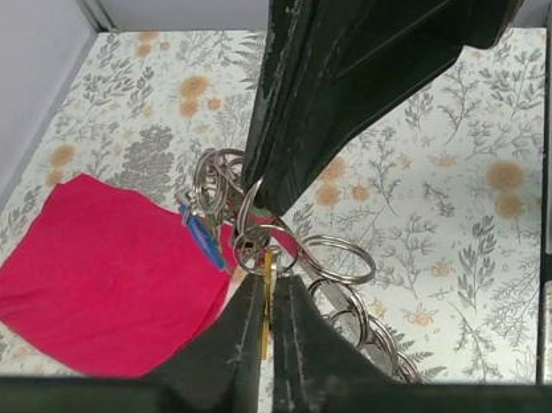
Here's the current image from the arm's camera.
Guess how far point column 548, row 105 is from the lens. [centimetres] Around 61.8 centimetres.
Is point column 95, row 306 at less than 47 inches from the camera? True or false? True
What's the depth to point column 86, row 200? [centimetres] Somewhere near 68.6 centimetres.
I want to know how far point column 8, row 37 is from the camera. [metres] 0.766 metres or so.
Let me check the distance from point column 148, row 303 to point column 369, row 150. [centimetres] They're about 32.2 centimetres apart.
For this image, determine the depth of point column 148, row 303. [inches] I'd say 22.9 inches.
